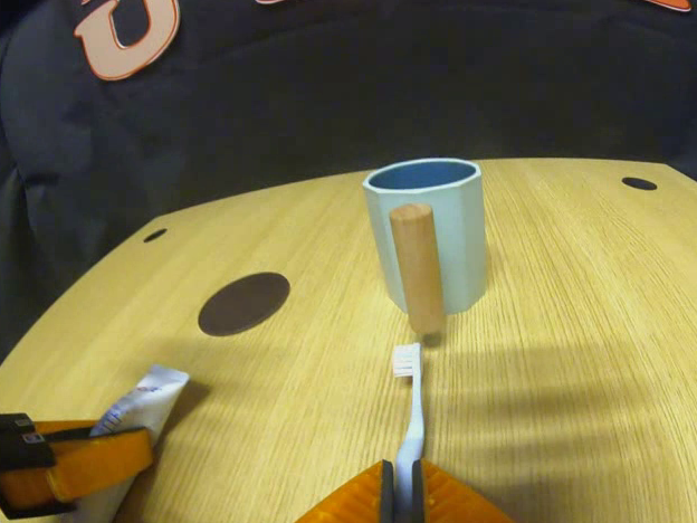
Question: Is the distance from the camera to the toothbrush @ 416,435 smaller than the distance from the camera to the coaster @ 245,303? Reply YES or NO.
Answer: YES.

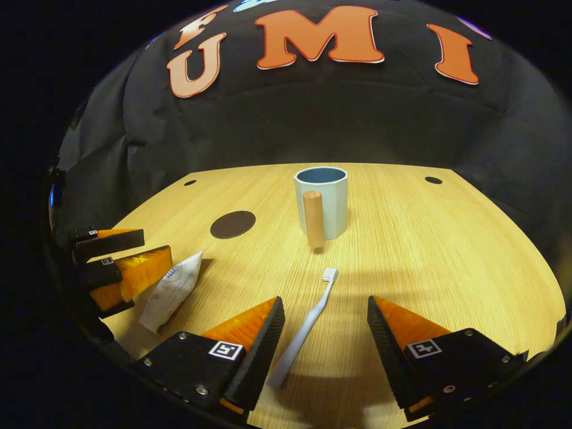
Question: Is the distance from the camera to the spot at pixel 302,151 smaller than the distance from the camera to the toothpaste @ 171,291? Reply YES or NO.
Answer: NO.

